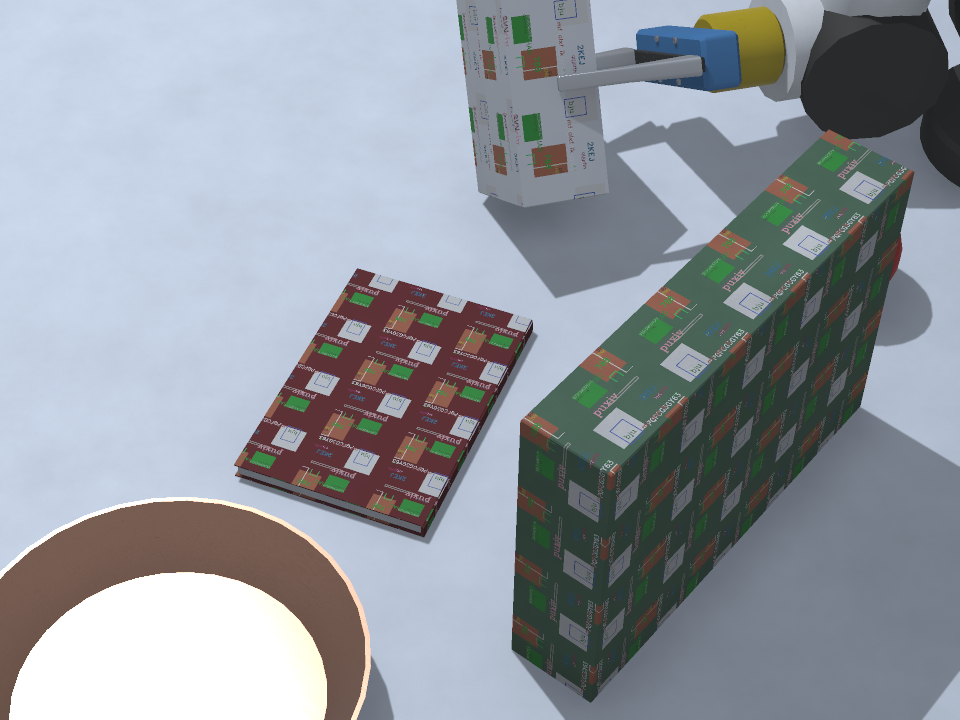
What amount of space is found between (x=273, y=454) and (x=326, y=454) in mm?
34

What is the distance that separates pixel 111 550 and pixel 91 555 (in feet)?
0.041

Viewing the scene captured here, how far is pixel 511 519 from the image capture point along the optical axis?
126.3 centimetres

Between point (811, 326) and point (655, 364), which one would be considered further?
point (811, 326)

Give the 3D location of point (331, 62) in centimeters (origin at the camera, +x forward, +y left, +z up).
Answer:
(157.2, 11.8, 23.6)

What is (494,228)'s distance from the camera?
56.89 inches

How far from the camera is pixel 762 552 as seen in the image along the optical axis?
1.248m

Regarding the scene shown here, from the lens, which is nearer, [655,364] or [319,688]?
[655,364]

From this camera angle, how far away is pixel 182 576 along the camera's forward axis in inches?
48.24

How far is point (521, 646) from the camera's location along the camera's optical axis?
1185 millimetres

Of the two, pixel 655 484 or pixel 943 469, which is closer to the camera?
pixel 655 484

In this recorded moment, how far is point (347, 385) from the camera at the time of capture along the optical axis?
1.324 m

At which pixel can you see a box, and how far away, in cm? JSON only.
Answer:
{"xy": [700, 412], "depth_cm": 107.6}

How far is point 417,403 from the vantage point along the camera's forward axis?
1314 millimetres

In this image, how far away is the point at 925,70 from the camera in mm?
1430

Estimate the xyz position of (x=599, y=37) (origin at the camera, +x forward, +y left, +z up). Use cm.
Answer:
(159.7, -9.6, 26.0)

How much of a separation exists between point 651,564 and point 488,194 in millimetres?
394

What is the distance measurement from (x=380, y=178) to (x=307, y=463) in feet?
0.947
